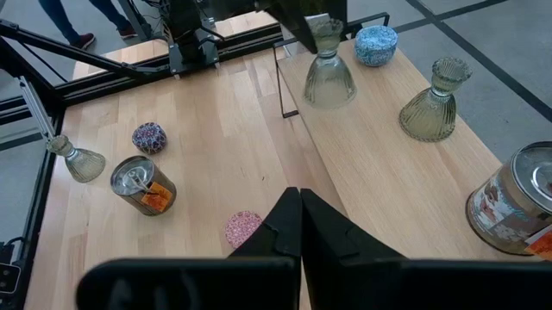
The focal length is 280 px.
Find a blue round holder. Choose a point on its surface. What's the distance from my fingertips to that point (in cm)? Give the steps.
Where the fingertips would meet: at (301, 201), depth ≈ 10.9 cm
Blue round holder: at (376, 37), depth ≈ 42.1 cm
Forward = object depth − fingertip depth = 42.1 − 10.9 = 31.2 cm
Right of the fingertips ≈ 14.4 cm
Down from the fingertips ≈ -19.5 cm
Straight-line distance = √(forward² + right² + down²) = √(31.2² + 14.4² + (-19.5)²) = 39.5 cm
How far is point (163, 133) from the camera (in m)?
0.584
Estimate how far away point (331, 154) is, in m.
0.366
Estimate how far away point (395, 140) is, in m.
0.365
